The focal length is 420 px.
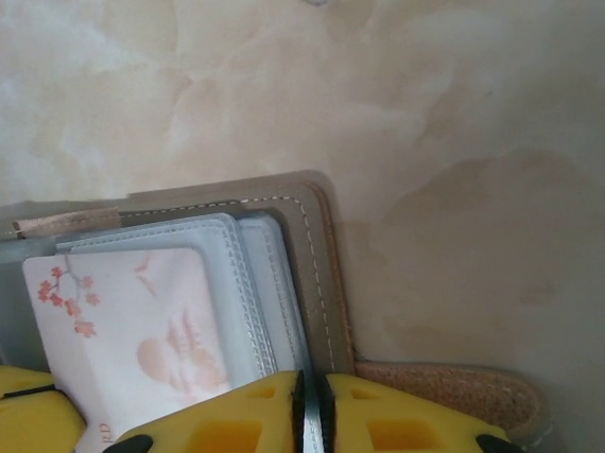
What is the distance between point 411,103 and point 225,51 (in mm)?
39

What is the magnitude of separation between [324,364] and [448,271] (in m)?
0.034

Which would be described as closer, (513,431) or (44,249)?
(513,431)

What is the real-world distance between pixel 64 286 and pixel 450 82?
104 mm

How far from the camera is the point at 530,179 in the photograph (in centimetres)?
6.4

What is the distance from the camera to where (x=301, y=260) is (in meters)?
0.087

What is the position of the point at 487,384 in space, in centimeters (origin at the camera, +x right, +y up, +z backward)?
(3.5, -3.0, -7.7)

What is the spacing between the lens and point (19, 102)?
0.121 metres

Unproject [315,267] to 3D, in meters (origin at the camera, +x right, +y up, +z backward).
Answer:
(0.003, -0.009, -0.086)

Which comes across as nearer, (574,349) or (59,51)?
(574,349)

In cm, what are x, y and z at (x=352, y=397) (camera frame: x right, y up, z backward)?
(0.9, -3.2, -7.7)

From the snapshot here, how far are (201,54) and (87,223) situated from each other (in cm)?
6.2

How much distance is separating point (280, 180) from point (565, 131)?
0.051m

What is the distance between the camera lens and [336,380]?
0.082 meters

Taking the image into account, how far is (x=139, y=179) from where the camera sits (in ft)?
0.349

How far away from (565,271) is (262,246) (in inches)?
2.18

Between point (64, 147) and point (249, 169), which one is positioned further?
point (64, 147)

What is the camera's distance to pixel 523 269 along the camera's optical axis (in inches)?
2.70

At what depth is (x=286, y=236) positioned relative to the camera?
88 millimetres

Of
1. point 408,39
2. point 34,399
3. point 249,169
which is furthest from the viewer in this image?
point 34,399

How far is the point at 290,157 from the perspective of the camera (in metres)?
0.084

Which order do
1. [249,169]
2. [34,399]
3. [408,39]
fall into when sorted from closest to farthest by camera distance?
[408,39]
[249,169]
[34,399]

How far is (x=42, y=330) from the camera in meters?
0.116
